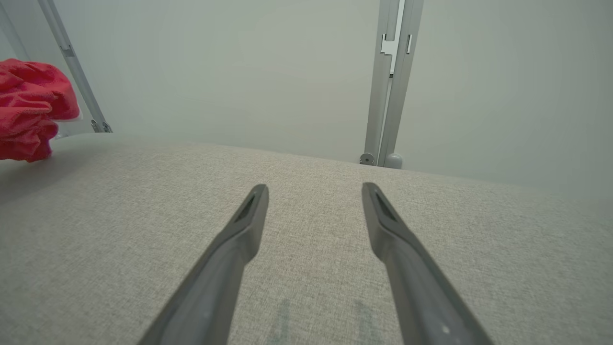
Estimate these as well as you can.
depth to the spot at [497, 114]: 469 millimetres
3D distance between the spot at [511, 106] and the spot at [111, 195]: 667 millimetres
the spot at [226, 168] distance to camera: 304 millimetres
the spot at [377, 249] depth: 85 millimetres
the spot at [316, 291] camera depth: 156 millimetres
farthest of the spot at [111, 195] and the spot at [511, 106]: the spot at [511, 106]
